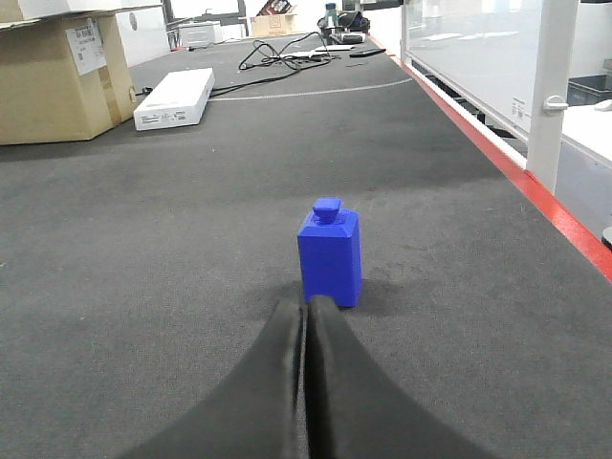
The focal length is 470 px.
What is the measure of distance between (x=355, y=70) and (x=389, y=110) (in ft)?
1.981

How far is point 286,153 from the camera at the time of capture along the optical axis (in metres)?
0.828

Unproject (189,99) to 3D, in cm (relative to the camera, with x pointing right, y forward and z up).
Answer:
(-27.8, 112.8, 27.2)

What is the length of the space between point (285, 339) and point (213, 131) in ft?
3.172

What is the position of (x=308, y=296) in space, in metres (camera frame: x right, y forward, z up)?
(0.001, 0.419, -0.074)

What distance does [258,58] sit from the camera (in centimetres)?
217.5

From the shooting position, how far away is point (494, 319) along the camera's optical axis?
0.380 m

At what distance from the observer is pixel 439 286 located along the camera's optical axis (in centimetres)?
42.7

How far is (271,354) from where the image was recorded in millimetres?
92

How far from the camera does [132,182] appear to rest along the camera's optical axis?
767 millimetres

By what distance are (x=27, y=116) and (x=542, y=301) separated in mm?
1058

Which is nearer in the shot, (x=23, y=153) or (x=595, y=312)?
(x=595, y=312)

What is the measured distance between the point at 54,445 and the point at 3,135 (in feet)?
3.139

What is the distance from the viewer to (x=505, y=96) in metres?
0.771

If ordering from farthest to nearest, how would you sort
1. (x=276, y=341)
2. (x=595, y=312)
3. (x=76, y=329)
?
(x=76, y=329) > (x=595, y=312) > (x=276, y=341)

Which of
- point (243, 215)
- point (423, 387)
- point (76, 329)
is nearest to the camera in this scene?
point (423, 387)

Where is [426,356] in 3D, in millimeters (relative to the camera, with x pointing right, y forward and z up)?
(89, 350, -105)

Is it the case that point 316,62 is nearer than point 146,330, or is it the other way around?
point 146,330

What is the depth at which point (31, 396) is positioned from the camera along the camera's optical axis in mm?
349

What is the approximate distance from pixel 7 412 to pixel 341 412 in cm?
36.1

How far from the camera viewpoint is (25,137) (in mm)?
1049

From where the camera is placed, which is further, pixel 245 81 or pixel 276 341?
pixel 245 81

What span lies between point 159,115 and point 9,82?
305 millimetres
